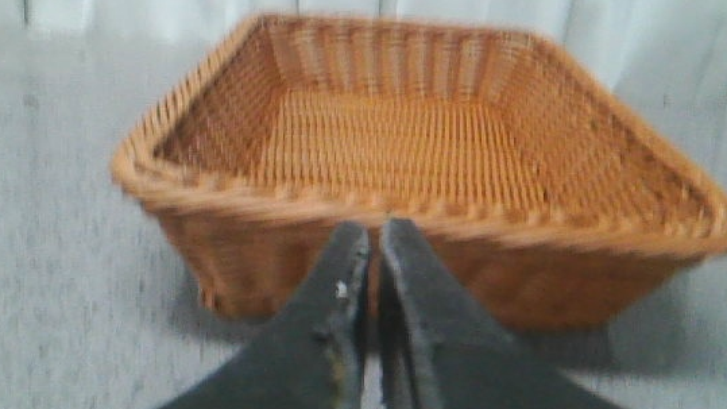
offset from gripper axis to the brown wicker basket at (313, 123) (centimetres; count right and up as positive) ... (-3.7, -10.0)
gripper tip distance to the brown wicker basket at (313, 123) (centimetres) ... 35.4
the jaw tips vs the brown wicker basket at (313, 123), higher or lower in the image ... lower
